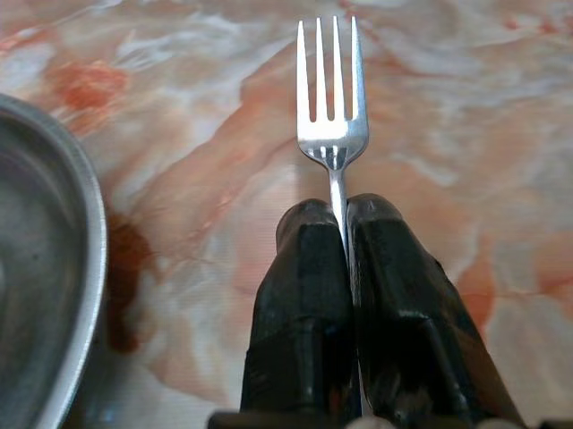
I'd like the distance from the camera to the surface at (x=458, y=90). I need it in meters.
0.195 meters
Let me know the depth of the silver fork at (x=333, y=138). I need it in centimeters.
12.2 centimeters
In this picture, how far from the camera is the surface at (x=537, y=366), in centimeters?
11.5 centimeters
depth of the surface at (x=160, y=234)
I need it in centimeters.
14.7 centimeters
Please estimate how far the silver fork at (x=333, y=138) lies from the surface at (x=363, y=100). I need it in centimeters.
2.0 centimeters
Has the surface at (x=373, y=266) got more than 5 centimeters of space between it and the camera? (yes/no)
yes
